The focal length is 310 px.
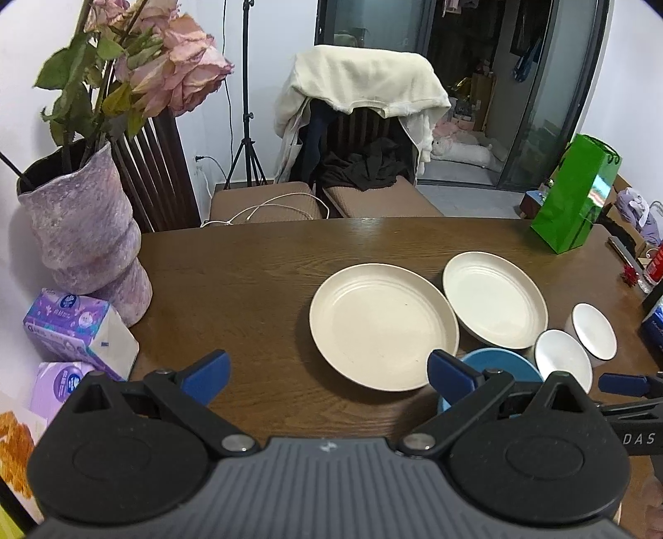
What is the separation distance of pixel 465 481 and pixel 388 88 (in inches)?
48.73

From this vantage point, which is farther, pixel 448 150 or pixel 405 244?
pixel 448 150

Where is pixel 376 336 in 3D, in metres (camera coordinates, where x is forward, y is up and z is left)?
(0.396, -0.078, -0.060)

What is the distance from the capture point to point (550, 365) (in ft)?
1.188

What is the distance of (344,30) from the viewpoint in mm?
1331

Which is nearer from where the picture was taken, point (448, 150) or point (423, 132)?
point (423, 132)

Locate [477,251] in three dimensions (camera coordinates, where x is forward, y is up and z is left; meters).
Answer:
(0.500, 0.044, -0.260)

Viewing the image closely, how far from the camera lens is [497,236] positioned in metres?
0.590

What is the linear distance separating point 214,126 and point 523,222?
1402 millimetres

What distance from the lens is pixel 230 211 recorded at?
1.006 m

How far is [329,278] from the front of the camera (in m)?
0.426

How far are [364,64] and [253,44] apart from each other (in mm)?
580

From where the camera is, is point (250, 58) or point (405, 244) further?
point (250, 58)

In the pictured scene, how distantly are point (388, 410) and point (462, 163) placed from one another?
281.4 cm

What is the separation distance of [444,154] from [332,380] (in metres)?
2.687

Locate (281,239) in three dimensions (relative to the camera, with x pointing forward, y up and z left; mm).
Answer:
(516, 62, 82)

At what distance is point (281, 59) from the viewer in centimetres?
123.8

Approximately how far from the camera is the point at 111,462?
0.043 metres

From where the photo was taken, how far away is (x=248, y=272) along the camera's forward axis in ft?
1.508

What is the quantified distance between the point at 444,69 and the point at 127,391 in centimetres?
407.1

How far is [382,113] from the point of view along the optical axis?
3.527 ft

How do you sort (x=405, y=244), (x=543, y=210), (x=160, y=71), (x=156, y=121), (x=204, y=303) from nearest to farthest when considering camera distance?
(x=160, y=71) → (x=204, y=303) → (x=405, y=244) → (x=543, y=210) → (x=156, y=121)

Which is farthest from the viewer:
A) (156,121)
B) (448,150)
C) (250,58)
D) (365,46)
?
(448,150)
